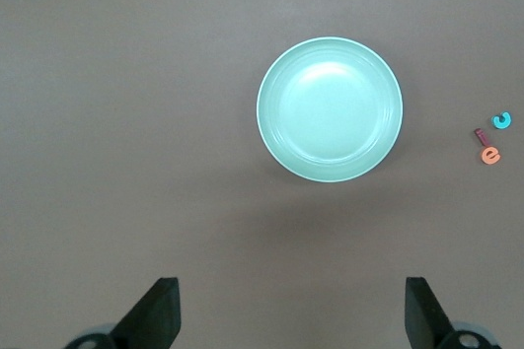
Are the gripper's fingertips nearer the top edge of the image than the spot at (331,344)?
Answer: yep
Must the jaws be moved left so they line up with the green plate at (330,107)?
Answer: nope
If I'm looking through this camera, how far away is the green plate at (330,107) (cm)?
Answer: roughly 53.4 centimeters
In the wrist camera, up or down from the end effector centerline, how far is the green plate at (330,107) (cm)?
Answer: 7.6 centimeters up
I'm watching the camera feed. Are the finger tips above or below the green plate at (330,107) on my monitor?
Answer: below
